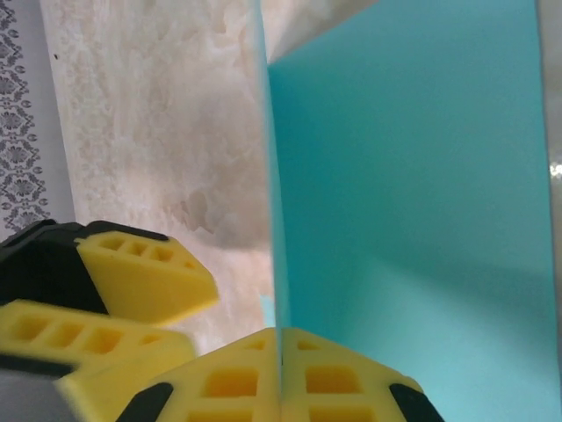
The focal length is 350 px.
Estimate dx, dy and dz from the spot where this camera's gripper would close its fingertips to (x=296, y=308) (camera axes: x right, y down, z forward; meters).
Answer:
(0.006, 0.007, 0.064)

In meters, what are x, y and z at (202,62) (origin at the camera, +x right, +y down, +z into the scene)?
(-0.044, -0.084, 0.190)

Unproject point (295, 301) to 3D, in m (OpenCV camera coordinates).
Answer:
(0.006, 0.039, 0.157)

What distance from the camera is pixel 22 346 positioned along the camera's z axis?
3.98 inches

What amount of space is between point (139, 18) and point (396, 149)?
23.5cm

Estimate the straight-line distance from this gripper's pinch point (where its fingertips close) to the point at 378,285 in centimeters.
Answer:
4.4

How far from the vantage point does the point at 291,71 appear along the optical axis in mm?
137

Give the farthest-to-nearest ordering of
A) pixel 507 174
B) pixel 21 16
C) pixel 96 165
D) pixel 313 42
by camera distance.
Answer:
pixel 21 16 > pixel 96 165 > pixel 313 42 > pixel 507 174

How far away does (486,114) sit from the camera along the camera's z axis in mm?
86

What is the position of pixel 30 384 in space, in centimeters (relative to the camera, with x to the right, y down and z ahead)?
(-6.8, 4.6, 9.2)

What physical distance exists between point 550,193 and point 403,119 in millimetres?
43

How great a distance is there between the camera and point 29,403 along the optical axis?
0.090 meters

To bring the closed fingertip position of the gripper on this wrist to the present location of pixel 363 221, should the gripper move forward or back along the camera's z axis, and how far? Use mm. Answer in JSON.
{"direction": "forward", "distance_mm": 28}

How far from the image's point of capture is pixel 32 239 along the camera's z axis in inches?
5.63

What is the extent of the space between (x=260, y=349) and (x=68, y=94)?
550 millimetres

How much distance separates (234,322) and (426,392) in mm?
120

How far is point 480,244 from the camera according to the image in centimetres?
9.2

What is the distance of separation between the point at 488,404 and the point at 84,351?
0.120m

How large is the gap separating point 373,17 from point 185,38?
134 millimetres

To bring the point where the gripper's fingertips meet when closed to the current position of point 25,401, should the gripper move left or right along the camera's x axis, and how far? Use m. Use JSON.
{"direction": "left", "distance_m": 0.068}

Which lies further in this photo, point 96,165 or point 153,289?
point 96,165

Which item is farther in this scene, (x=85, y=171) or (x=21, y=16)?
(x=21, y=16)

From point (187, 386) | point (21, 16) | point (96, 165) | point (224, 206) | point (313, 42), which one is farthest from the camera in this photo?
point (21, 16)

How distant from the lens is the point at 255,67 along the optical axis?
0.507 feet

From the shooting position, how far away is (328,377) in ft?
0.231

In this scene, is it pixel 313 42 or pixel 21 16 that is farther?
pixel 21 16

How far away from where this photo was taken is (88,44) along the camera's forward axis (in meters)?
0.370
